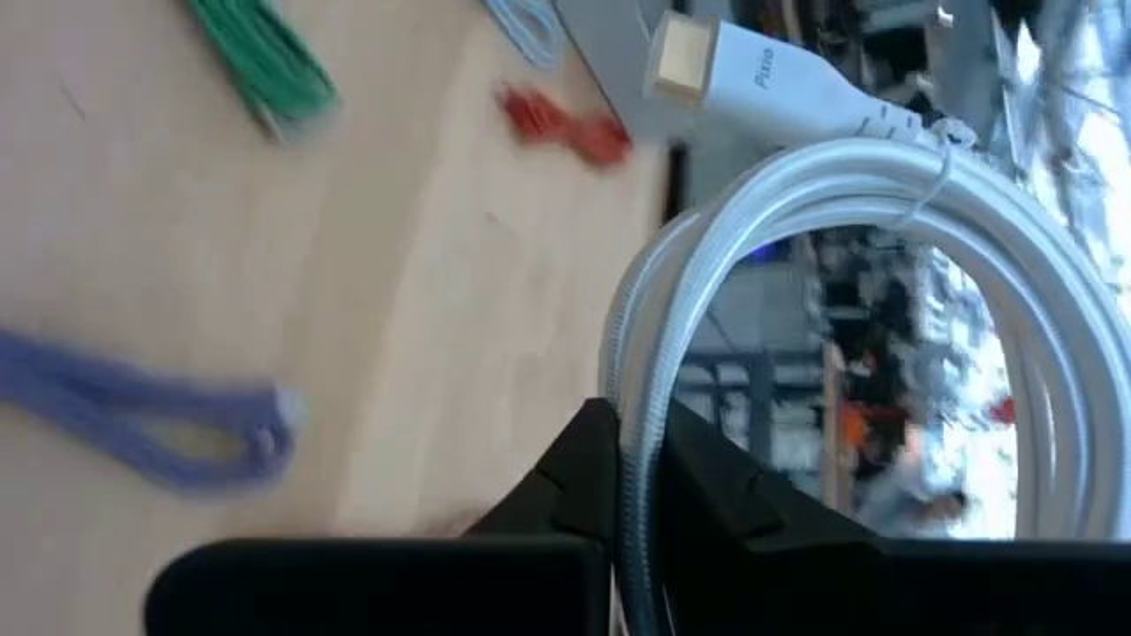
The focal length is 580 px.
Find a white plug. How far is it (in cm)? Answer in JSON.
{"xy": [732, 73], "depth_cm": 10.8}
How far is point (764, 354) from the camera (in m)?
3.019
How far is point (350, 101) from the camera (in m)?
0.240
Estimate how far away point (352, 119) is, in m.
0.240
